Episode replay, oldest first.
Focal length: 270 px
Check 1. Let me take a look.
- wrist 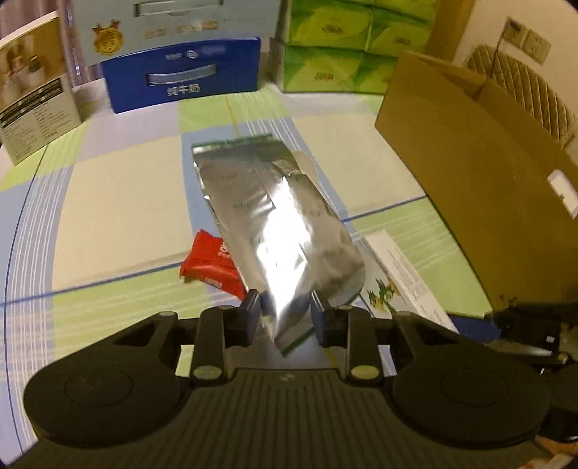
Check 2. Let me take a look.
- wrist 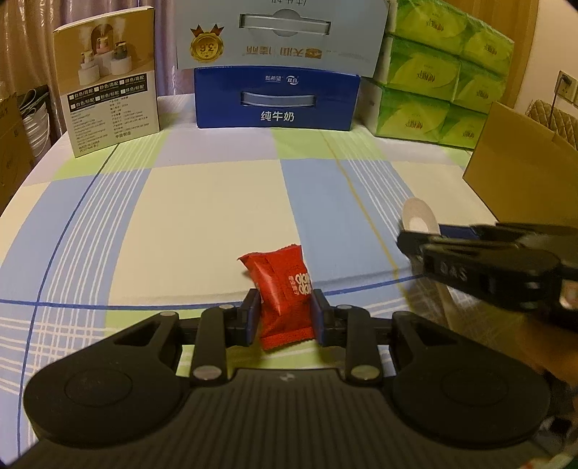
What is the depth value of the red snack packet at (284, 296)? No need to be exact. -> ~15 cm
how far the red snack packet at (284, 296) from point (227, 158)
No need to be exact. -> ~20 cm
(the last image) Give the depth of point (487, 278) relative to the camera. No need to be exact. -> ~10 cm
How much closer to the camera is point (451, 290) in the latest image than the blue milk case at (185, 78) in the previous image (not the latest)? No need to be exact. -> 13 cm
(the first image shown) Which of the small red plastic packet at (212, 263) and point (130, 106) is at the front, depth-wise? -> the small red plastic packet at (212, 263)
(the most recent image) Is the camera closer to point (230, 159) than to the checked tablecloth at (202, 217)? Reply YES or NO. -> NO
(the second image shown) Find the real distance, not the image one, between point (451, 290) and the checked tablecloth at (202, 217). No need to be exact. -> ~22 cm
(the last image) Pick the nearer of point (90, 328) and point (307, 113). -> point (90, 328)
